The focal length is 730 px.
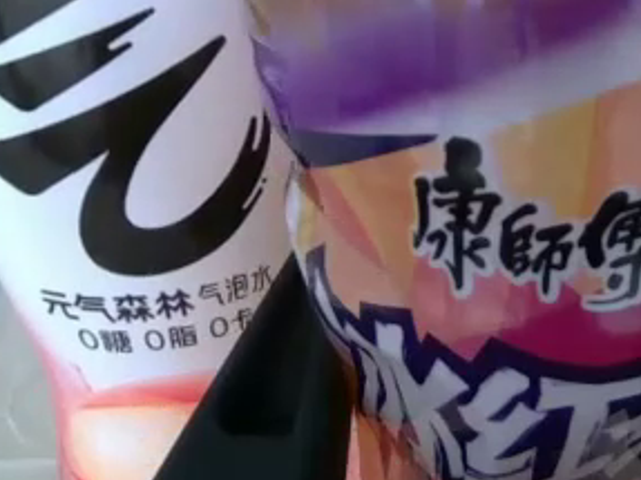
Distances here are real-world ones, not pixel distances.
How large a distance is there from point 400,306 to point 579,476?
3.0cm

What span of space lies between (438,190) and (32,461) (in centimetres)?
17.1

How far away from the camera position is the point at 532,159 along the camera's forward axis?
0.06 meters

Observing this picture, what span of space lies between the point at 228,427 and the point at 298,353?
0.01m

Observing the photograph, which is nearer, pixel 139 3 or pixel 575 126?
pixel 575 126

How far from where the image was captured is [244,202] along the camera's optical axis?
102 millimetres

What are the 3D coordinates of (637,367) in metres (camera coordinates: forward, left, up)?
(0.069, -0.032, -0.013)

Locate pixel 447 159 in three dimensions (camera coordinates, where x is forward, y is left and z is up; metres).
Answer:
(0.062, -0.011, 0.007)

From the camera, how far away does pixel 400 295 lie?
7.3cm

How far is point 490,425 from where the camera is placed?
0.249 feet

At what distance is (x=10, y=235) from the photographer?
0.11 m

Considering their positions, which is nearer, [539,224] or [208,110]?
[539,224]

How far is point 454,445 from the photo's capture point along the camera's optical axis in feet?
0.26

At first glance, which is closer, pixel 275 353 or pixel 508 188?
pixel 508 188

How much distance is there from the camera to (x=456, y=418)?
77 mm

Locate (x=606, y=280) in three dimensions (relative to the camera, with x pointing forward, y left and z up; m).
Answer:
(0.064, -0.026, -0.004)

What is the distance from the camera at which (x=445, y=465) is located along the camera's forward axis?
0.271 ft

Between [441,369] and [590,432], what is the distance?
1.8 cm

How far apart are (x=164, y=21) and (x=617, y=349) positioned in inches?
2.38

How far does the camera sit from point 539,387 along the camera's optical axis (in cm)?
7.1
